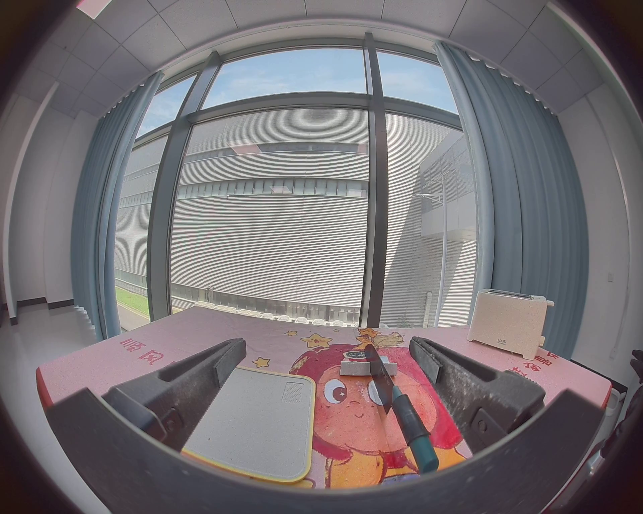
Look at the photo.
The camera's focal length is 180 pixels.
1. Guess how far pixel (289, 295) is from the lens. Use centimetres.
Approximately 96.1 cm
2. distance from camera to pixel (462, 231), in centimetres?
Approximately 84.6 cm
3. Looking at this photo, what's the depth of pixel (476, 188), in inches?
Approximately 29.9 in
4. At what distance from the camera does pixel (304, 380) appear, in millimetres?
Approximately 288 mm
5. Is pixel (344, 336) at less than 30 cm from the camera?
No
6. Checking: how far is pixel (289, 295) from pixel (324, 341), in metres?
Approximately 0.530 m
